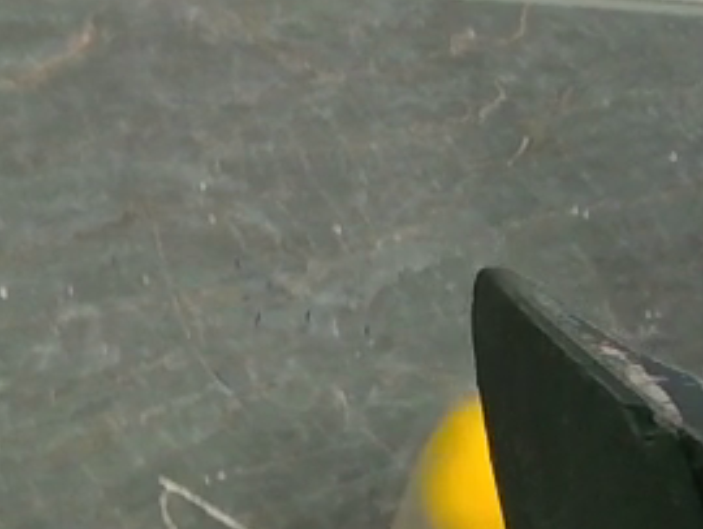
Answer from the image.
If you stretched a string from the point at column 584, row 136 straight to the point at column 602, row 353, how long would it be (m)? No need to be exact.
0.61m
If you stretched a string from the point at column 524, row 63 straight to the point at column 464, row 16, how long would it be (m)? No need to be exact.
0.06m
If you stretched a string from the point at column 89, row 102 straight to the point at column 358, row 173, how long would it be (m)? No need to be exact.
0.16m
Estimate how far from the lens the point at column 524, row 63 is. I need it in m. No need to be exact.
0.73m
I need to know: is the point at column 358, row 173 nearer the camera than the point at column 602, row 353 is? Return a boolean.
false
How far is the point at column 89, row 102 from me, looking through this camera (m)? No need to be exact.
0.58m
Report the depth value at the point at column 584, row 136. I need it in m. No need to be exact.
0.70m
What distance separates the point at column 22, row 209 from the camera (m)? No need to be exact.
0.52m
